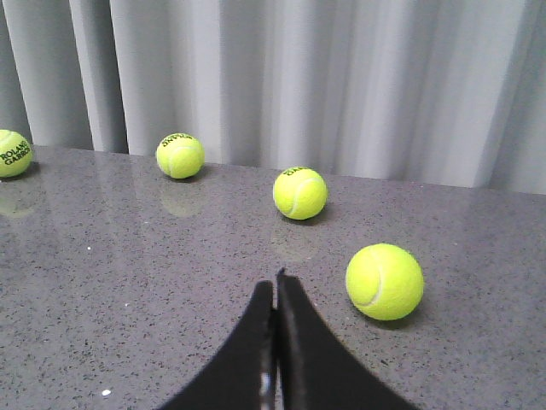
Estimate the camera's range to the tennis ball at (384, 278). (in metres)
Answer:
~0.351 metres
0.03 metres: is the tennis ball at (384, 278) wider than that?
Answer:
yes
